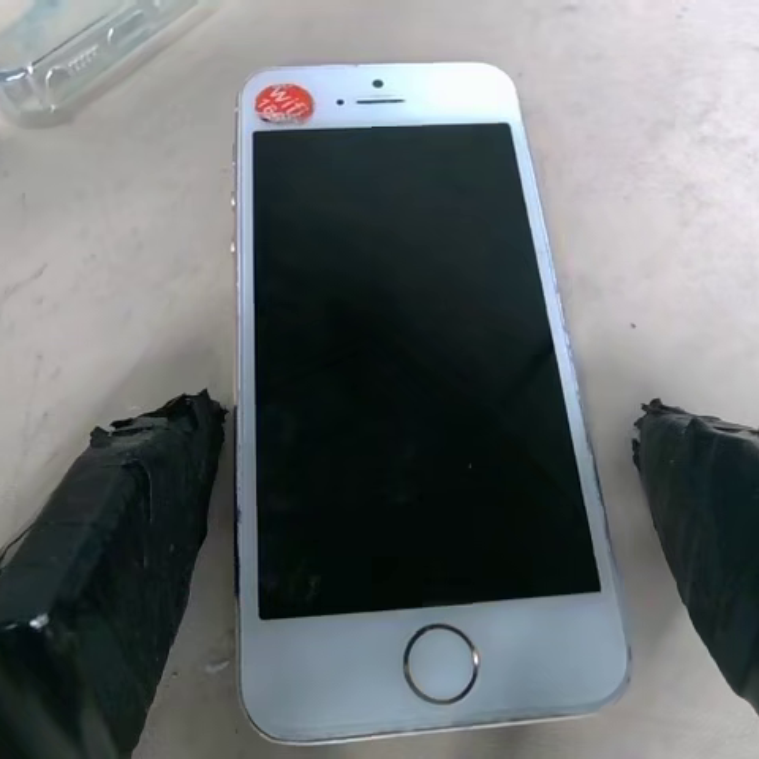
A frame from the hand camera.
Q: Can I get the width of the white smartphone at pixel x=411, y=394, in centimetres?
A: 5.6 centimetres
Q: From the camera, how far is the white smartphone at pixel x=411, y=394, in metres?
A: 0.099 metres
